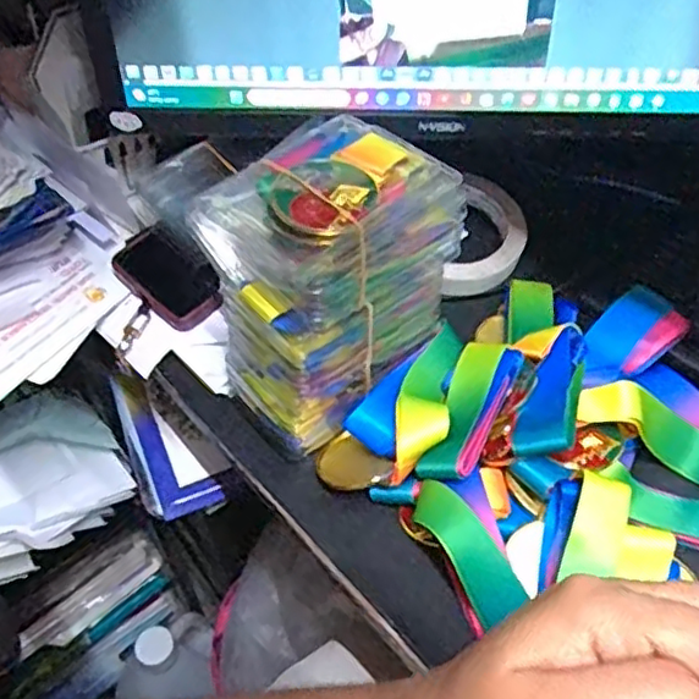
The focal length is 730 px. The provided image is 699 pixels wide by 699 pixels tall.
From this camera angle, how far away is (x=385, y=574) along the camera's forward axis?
37.9 centimetres

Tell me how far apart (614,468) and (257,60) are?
1.061 feet

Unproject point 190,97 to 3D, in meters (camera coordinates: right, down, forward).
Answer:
(-0.105, -0.165, 0.482)

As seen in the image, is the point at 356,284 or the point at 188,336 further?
the point at 188,336

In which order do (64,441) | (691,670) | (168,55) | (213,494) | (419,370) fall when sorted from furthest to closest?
1. (64,441)
2. (213,494)
3. (168,55)
4. (419,370)
5. (691,670)

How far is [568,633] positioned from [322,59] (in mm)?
377

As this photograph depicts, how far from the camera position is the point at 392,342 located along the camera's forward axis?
395mm

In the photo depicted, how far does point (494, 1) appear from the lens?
433mm

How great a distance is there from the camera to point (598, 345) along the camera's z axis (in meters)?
0.43

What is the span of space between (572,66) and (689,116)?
88 mm

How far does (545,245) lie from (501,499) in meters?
0.21

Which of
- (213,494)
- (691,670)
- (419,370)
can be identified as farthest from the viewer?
(213,494)

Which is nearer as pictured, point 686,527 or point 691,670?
point 691,670

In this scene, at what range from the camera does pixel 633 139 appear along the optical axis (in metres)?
0.48

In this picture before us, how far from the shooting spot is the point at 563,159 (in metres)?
0.49

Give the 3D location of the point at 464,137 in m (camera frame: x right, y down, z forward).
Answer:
(0.075, -0.137, 0.475)

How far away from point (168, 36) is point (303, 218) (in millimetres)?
217

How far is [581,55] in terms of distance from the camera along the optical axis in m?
0.45

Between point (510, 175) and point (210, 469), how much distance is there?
0.31 m

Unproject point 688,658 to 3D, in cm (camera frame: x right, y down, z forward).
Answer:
(8.7, 7.9, 18.9)

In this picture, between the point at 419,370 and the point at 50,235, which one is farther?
the point at 50,235

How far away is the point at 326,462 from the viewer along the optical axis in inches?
16.05

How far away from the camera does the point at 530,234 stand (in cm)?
50.3
